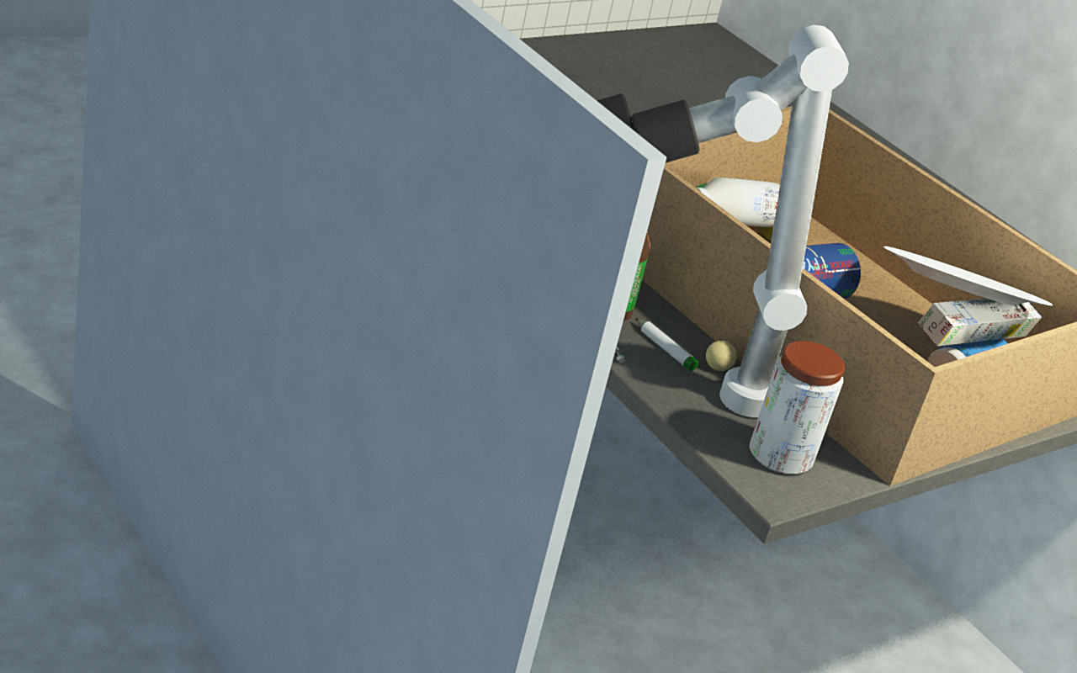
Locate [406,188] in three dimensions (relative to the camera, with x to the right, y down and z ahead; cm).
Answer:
(-14.1, -15.9, 172.5)

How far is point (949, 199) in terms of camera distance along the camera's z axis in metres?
2.296

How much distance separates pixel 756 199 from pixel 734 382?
339mm

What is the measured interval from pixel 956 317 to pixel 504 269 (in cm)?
74.2

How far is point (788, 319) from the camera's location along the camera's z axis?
1950 mm

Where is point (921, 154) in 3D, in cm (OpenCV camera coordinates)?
(65.7, -31.2, 276.7)

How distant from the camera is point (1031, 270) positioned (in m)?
2.209

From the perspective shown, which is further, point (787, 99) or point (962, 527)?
point (962, 527)

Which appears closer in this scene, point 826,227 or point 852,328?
point 852,328

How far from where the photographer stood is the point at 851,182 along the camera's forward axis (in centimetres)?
243.7

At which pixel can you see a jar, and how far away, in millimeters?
(797,407), 1883 millimeters

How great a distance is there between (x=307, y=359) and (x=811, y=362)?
616mm

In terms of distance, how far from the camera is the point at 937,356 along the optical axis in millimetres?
2131

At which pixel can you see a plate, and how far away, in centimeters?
[965,283], 203.3 centimeters

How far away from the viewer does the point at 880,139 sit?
282.5 cm

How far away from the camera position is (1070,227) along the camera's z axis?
8.334ft

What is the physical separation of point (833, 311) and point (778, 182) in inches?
22.34

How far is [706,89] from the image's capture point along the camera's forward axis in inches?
112.51

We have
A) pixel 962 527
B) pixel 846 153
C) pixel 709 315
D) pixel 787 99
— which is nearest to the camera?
pixel 787 99
